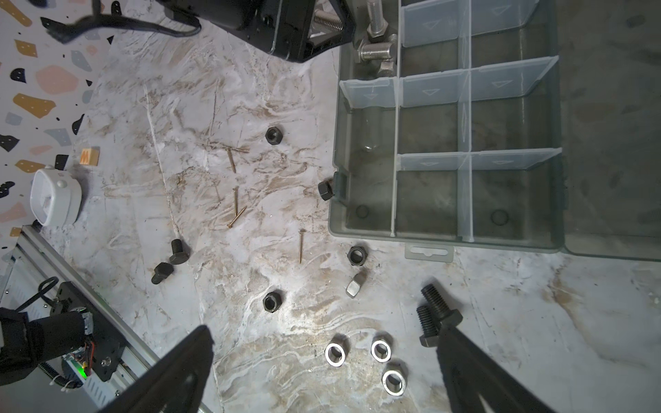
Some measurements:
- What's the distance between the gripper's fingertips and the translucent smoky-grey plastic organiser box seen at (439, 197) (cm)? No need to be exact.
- 21 cm.
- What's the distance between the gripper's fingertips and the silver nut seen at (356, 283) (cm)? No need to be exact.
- 17 cm.
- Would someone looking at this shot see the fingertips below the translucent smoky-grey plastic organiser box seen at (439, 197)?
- Yes.
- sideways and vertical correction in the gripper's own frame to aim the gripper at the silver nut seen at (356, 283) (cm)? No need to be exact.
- Right: 4 cm, down: 10 cm.
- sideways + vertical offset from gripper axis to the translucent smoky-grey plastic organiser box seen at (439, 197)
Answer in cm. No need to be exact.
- Right: 13 cm, down: 2 cm.
